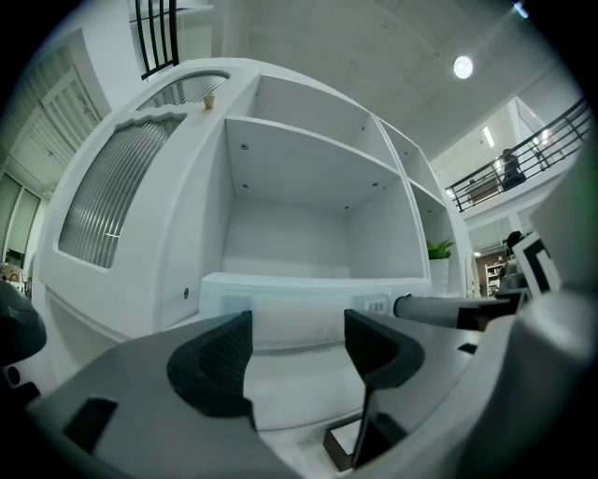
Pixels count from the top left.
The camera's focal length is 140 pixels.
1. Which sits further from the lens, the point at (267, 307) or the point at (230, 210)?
the point at (230, 210)
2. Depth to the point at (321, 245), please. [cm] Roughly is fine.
44 cm
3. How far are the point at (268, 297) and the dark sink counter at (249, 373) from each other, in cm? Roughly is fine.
not in the image
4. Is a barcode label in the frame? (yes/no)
yes
